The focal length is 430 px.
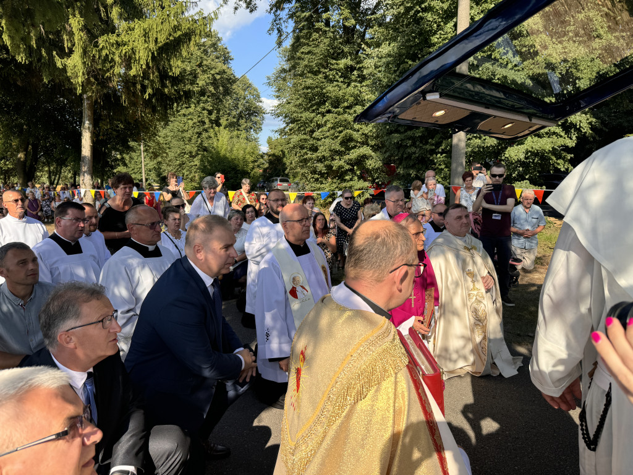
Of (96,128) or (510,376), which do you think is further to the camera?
(96,128)

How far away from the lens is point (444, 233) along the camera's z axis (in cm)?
514

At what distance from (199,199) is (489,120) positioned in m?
6.17

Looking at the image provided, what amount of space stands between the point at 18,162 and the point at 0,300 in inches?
1217

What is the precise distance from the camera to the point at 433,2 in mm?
13555

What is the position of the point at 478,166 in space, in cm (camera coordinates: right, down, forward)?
(373, -165, 996)

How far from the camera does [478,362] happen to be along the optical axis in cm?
486

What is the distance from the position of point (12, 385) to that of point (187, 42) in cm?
1792

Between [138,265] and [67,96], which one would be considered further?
[67,96]

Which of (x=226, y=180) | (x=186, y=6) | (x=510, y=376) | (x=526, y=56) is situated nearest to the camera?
(x=526, y=56)

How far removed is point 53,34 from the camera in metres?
9.86

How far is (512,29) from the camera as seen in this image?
9.32 ft

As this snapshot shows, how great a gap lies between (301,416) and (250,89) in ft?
166

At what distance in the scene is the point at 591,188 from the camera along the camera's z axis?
2.00m

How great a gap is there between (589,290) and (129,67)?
18798 mm

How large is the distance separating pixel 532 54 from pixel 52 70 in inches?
269

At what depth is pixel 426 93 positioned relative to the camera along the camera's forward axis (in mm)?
3625

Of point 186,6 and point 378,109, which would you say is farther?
point 186,6

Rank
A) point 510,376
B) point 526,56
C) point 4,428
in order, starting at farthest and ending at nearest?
point 510,376 > point 526,56 > point 4,428

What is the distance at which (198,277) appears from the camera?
2.97m

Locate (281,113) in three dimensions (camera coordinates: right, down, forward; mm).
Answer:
(-1958, -6949, 24172)

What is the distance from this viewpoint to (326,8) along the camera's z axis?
870 inches

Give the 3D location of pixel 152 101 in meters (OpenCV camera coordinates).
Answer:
(-7.34, -6.09, 19.36)
